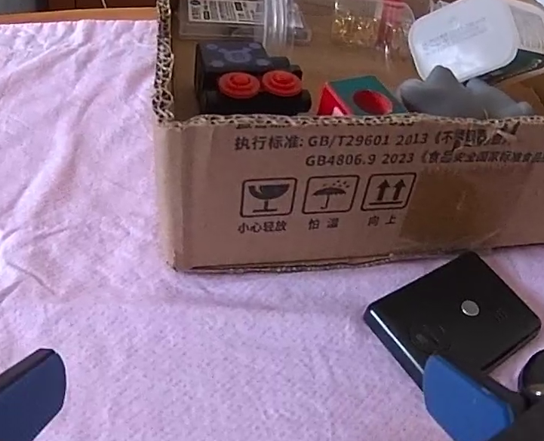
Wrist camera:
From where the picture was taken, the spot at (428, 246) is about 0.248 meters away.
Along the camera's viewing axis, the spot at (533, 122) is 0.206 meters out.
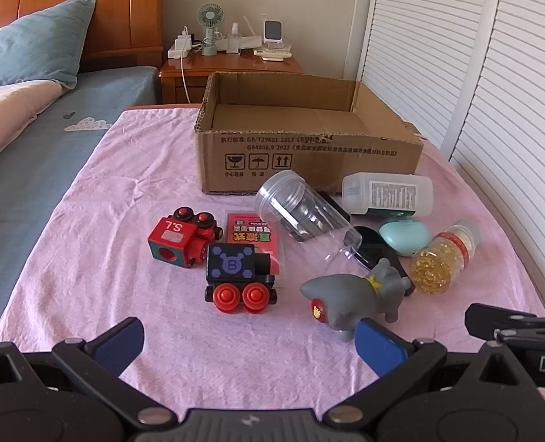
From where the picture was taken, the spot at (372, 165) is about 0.349 meters away.
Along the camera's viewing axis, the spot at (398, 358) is 0.097 meters out.
